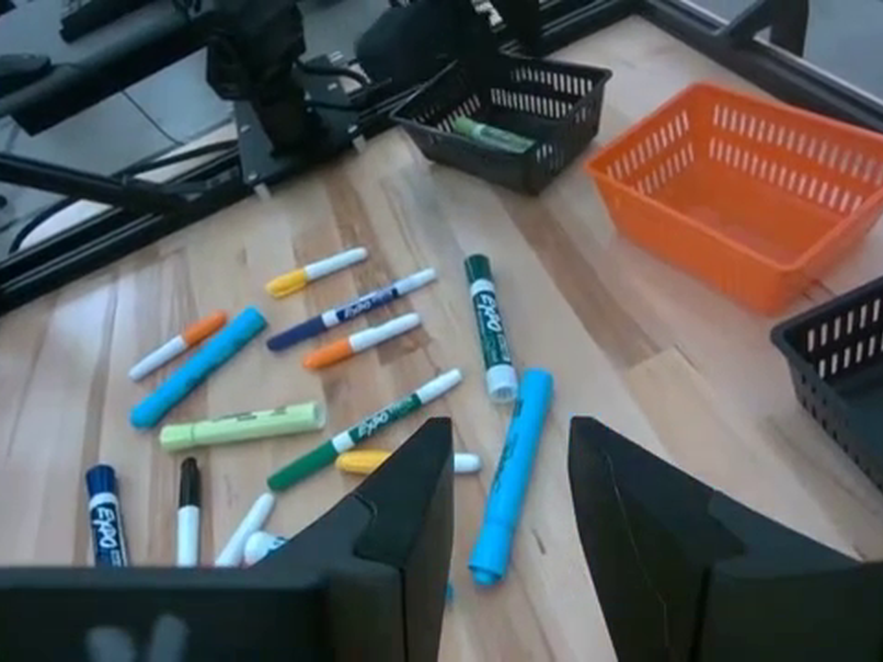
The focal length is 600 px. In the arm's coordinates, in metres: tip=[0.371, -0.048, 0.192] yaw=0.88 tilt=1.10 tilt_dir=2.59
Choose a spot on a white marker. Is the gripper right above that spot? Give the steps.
White marker: pixel (260, 506)
Where the gripper would land: below the picture
Gap right in the picture: about -0.187 m
Gap up in the picture: about 0.099 m
Picture right, in the arm's axes = (cos(yaw), sin(yaw)) = (cos(0.88), sin(0.88)) = (0.637, 0.771)
Picture up, in the arm's axes = (-sin(yaw), cos(yaw)) = (-0.771, 0.637)
Move = gap right * picture right + gap up * picture up = -0.187 * (0.637, 0.771) + 0.099 * (-0.771, 0.637) = (-0.195, -0.081) m
New position = tip + move = (0.371, -0.048) + (-0.195, -0.081) = (0.176, -0.129) m
Length of the move = sqrt((-0.195)^2 + (-0.081)^2) = 0.211 m
Lined up (within 0.02 m)? 0.211 >= 0.02, so no
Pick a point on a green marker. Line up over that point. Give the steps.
Green marker: pixel (440, 385)
Where the gripper would land: below the picture
Gap right in the picture: about -0.074 m
Gap up in the picture: about 0.165 m
Picture right, in the arm's axes = (cos(yaw), sin(yaw)) = (cos(0.88), sin(0.88)) = (0.637, 0.771)
Picture up, in the arm's axes = (-sin(yaw), cos(yaw)) = (-0.771, 0.637)
Move = gap right * picture right + gap up * picture up = -0.074 * (0.637, 0.771) + 0.165 * (-0.771, 0.637) = (-0.174, 0.048) m
New position = tip + move = (0.371, -0.048) + (-0.174, 0.048) = (0.197, 0.000) m
Length of the move = sqrt((-0.174)^2 + 0.048^2) = 0.180 m
Lined up before moving (within 0.02 m)? 0.180 >= 0.02, so no
